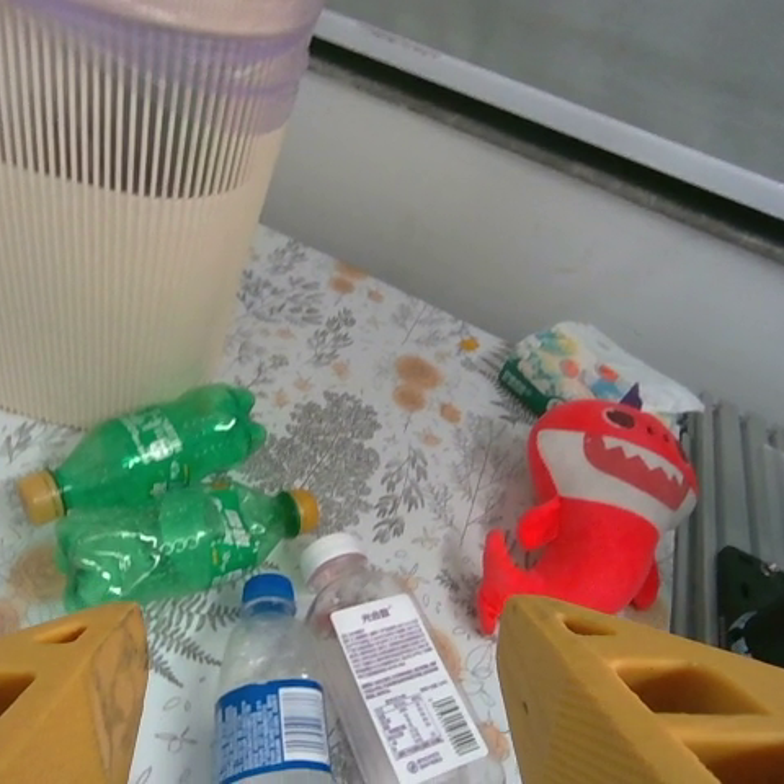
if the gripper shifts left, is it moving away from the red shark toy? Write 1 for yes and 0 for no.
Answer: 1
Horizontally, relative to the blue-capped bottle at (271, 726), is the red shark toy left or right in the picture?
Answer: right
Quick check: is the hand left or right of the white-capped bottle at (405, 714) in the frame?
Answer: left
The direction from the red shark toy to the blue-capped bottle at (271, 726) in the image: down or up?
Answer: down
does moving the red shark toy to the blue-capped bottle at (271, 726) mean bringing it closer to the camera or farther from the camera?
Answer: closer
